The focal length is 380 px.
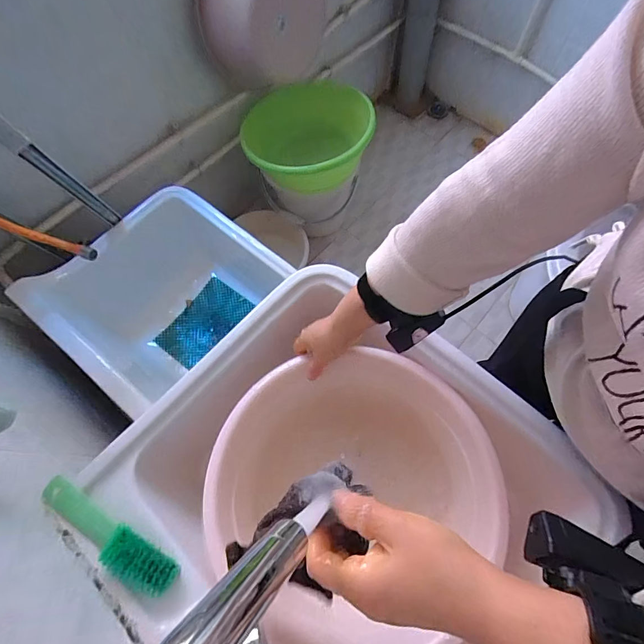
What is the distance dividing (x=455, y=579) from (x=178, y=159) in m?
1.226

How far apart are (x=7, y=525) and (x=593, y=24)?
5.848 feet

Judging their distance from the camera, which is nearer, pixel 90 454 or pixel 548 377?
pixel 548 377

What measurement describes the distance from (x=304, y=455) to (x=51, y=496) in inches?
12.54

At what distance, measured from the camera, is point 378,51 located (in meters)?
1.488

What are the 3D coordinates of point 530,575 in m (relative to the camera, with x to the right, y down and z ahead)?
(0.283, 0.343, 0.509)

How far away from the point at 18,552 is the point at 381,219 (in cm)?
133.5

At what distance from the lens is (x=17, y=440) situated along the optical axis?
0.535 m

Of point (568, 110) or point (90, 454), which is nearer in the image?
point (568, 110)

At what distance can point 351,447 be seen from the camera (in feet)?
1.955

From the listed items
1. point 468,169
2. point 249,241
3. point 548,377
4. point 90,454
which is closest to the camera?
point 468,169

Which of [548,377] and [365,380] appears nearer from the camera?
[548,377]

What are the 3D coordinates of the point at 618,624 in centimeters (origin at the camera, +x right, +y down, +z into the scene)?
(15.4, 15.6, 19.3)

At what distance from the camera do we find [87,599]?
0.413 metres

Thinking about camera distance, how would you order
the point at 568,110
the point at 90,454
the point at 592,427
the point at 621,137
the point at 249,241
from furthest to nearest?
the point at 249,241 > the point at 90,454 > the point at 592,427 > the point at 568,110 > the point at 621,137

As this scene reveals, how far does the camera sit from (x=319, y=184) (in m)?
1.104

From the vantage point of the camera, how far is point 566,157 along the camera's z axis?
0.729 feet

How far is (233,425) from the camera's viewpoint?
507 millimetres

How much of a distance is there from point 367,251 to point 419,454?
3.036ft

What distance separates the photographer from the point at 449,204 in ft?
1.020

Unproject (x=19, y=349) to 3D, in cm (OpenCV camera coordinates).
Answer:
(-59.4, 5.3, 77.9)

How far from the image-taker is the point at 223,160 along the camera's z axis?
123.8 centimetres

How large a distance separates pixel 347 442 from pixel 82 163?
2.865 feet
